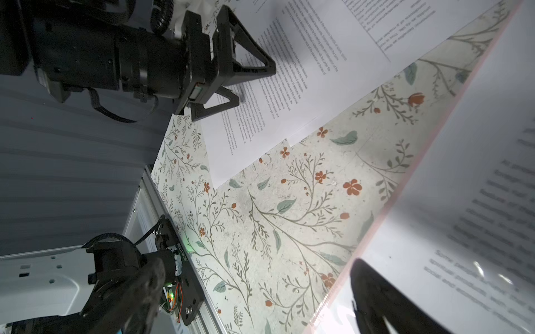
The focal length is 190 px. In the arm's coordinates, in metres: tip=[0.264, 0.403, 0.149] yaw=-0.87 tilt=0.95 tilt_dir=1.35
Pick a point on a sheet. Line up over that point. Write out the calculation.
Sheet: pixel (338, 45)
Going straight down, the gripper lands at: (340, 238)
Gap right in the picture ≈ 0.023 m
Gap up in the picture ≈ 0.206 m
Picture right, in the arm's axes = (cos(yaw), sin(yaw)) = (cos(-0.87), sin(-0.87)) = (0.645, -0.764)
Picture up, in the arm's axes = (-sin(yaw), cos(yaw)) = (0.764, 0.645)
Move = gap right × picture right + gap up × picture up = 0.023 × (0.645, -0.764) + 0.206 × (0.764, 0.645) = (0.172, 0.115) m
Goal = tip + move = (0.264, 0.403) + (0.172, 0.115) = (0.436, 0.518) m
Distance to move = √(0.172² + 0.115²) = 0.207 m
Lined up before the move (within 0.02 m)? 0.207 ≥ 0.02, so no
